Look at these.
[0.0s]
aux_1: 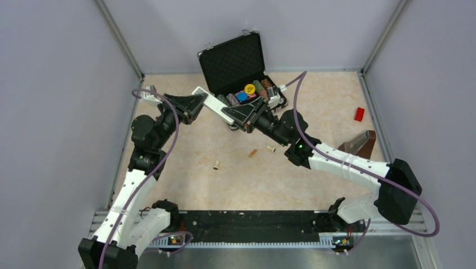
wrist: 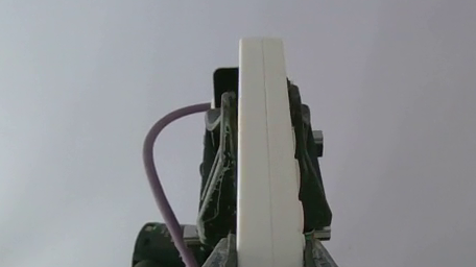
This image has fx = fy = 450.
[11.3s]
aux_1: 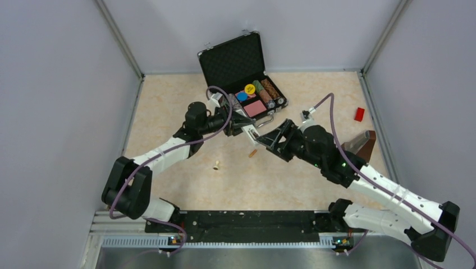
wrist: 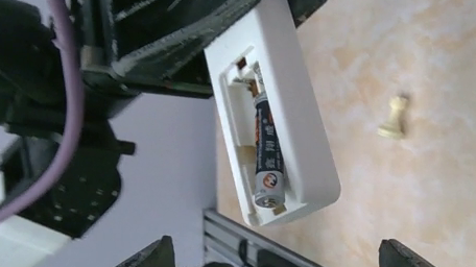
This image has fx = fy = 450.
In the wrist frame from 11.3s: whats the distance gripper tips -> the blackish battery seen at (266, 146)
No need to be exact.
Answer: About 3 centimeters.
